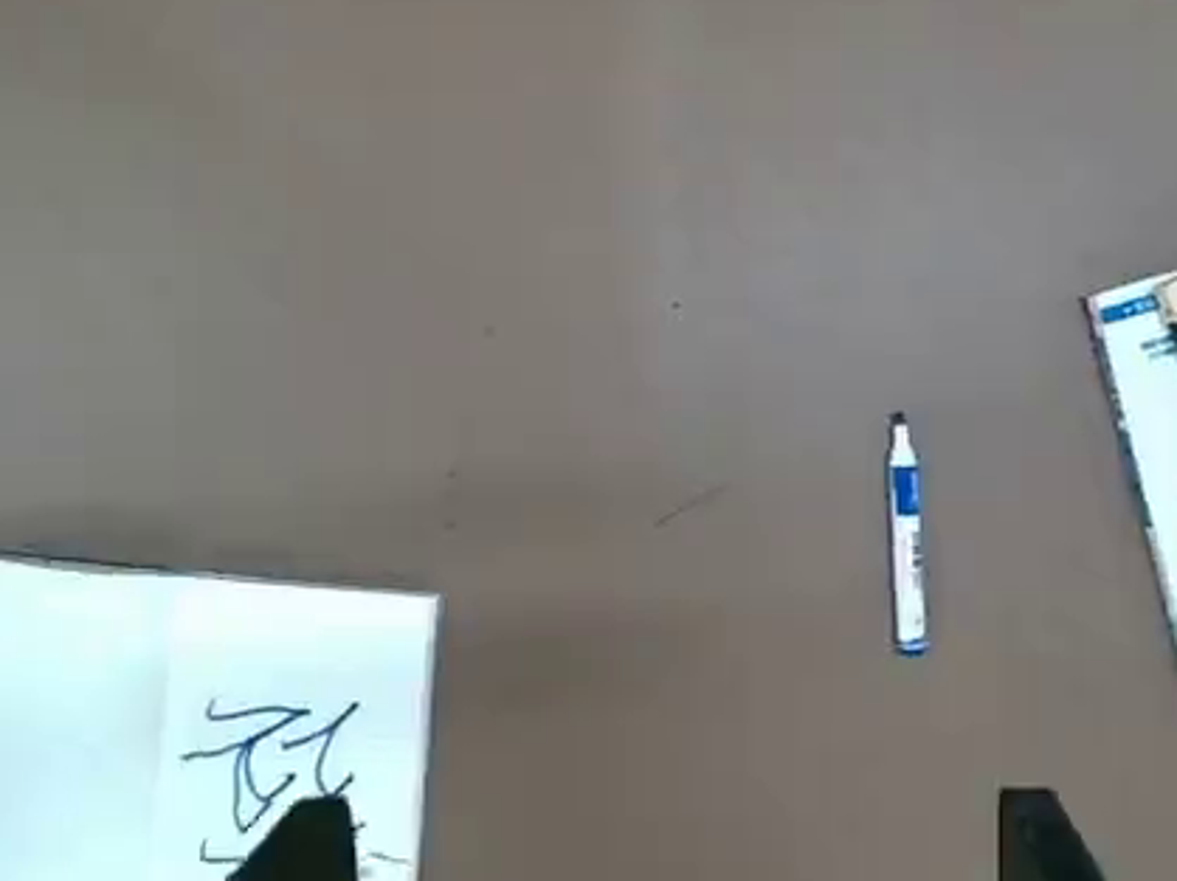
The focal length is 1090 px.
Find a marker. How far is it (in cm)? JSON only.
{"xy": [910, 539], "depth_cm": 61.5}
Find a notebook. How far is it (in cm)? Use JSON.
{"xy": [156, 752], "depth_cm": 60.4}
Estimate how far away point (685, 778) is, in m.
0.622
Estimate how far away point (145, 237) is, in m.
0.600
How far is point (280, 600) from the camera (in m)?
0.604
